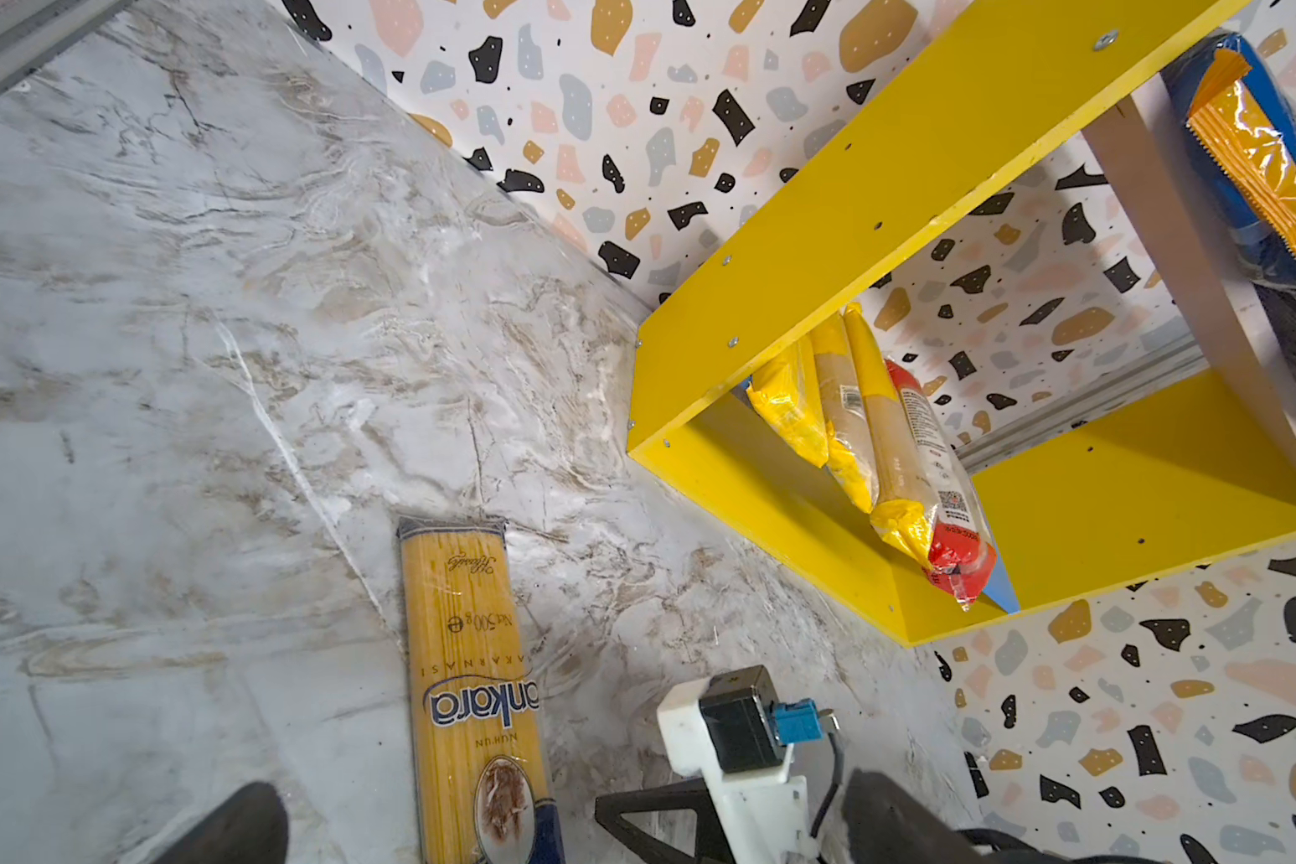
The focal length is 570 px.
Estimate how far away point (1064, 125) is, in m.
0.32
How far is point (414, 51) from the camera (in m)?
0.57
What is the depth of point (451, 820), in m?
0.30
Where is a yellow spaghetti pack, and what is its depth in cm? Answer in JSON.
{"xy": [487, 808], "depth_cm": 31.1}
